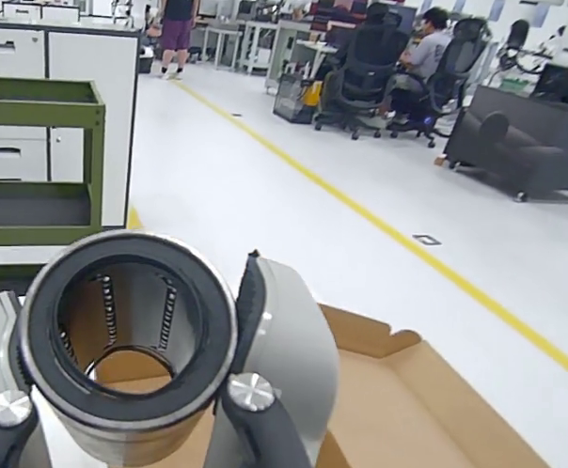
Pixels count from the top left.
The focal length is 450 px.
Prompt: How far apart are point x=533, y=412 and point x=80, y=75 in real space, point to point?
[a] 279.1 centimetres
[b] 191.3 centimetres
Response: b

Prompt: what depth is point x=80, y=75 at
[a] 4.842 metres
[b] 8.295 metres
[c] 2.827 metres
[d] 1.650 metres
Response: d

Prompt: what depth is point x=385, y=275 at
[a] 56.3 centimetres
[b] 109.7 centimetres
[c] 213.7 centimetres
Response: c

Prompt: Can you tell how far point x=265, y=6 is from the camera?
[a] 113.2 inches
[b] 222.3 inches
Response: b

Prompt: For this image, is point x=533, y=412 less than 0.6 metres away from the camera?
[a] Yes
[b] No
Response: b

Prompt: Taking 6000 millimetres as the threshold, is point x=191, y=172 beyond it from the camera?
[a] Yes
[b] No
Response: b

